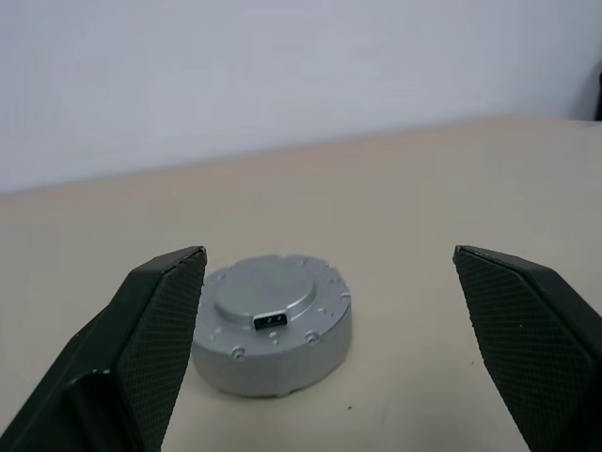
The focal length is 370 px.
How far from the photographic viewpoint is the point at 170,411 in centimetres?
7.5

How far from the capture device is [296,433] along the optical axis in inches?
5.88

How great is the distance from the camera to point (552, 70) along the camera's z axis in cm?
83.8

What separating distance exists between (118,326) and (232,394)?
128 mm

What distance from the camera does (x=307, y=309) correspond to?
17.7cm

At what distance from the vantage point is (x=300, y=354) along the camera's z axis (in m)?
0.16

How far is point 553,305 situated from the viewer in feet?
0.21

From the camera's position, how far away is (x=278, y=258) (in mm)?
208

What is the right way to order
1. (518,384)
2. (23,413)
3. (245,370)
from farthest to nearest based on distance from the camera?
1. (245,370)
2. (518,384)
3. (23,413)

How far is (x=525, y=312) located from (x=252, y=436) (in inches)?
4.79

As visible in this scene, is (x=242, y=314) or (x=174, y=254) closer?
(x=174, y=254)

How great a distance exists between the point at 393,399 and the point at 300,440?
0.04m

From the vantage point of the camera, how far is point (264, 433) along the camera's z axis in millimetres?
151

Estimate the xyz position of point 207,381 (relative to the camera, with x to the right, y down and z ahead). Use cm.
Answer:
(-4.5, 7.5, 17.9)

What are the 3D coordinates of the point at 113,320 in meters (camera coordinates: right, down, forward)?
(-0.032, 0.016, 0.062)

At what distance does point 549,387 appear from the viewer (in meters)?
0.07

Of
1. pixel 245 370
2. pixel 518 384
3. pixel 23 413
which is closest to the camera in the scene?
pixel 23 413

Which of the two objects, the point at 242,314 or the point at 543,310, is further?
the point at 242,314

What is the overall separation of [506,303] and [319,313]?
0.11 metres

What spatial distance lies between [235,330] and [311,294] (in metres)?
0.04

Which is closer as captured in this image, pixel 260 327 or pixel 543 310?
pixel 543 310

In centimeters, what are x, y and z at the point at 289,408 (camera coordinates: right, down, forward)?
(-0.5, 8.0, 16.3)
